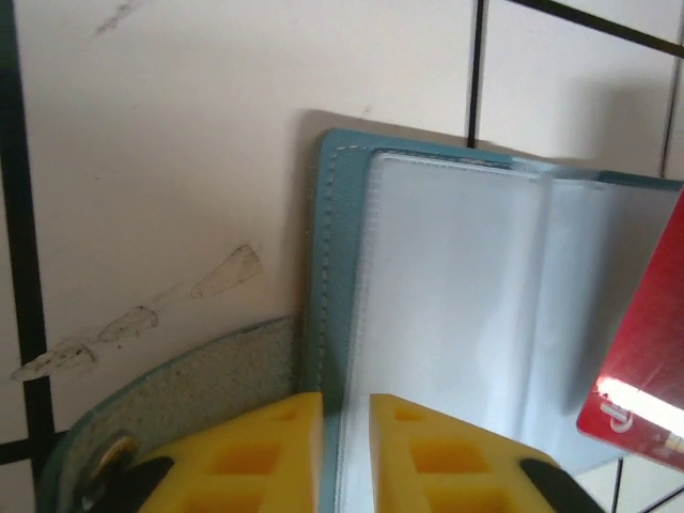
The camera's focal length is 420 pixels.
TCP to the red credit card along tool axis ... 2.1 cm
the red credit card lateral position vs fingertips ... 8.3 cm to the right
